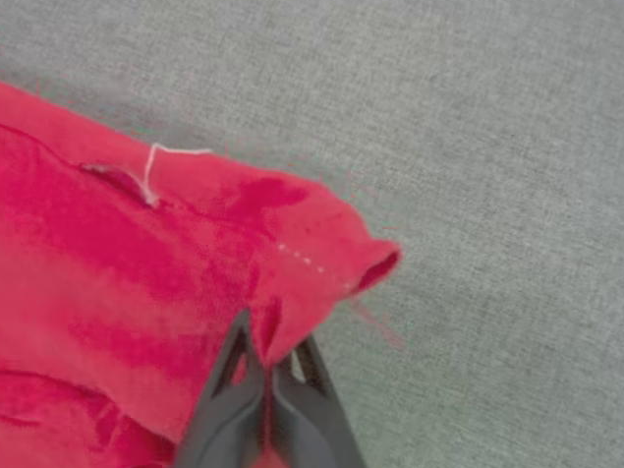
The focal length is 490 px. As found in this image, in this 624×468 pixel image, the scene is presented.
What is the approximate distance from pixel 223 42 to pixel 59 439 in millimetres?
155

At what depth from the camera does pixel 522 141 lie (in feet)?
0.635

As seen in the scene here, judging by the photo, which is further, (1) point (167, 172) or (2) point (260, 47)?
(2) point (260, 47)

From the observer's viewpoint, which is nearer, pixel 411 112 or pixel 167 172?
pixel 167 172

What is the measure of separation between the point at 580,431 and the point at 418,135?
0.380 ft

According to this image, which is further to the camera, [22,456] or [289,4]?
[289,4]

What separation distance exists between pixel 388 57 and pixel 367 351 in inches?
4.49

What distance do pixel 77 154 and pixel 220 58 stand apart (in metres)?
0.068

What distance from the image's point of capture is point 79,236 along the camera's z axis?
0.503 feet

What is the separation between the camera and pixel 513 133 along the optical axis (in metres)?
0.194

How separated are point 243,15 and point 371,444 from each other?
0.168 meters

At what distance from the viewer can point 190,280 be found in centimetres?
15.2

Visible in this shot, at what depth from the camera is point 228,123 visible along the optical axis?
0.181 meters

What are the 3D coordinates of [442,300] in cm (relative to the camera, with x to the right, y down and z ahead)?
(4.5, 2.3, 17.4)

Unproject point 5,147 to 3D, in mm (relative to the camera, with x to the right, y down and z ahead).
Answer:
(-107, -30, 158)

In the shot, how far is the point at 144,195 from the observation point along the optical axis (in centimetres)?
15.4

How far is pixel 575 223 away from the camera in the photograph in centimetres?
18.8

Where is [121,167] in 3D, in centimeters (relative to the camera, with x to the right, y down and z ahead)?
(-6.3, -2.2, 15.5)

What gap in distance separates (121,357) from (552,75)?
0.195 m

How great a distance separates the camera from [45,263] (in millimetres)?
151

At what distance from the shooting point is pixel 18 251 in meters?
0.151
